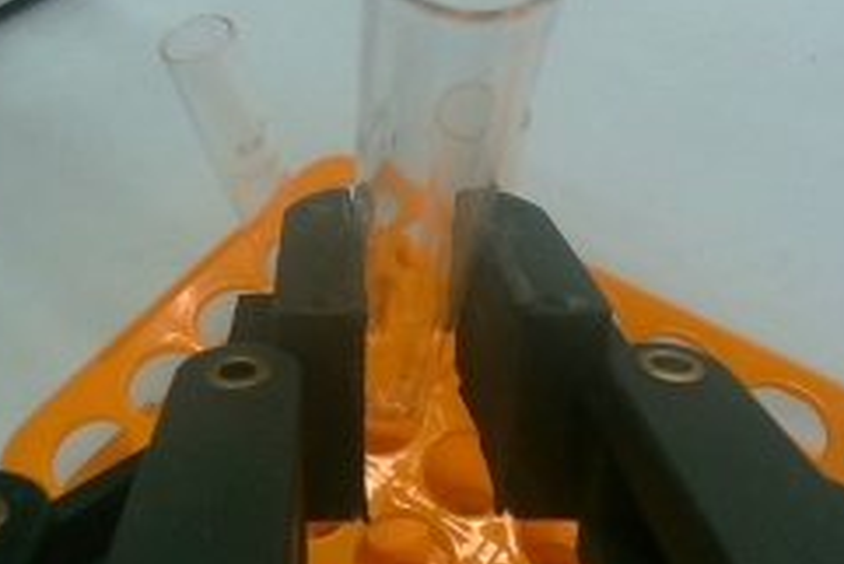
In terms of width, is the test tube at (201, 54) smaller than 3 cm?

yes

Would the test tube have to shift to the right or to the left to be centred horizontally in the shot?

right

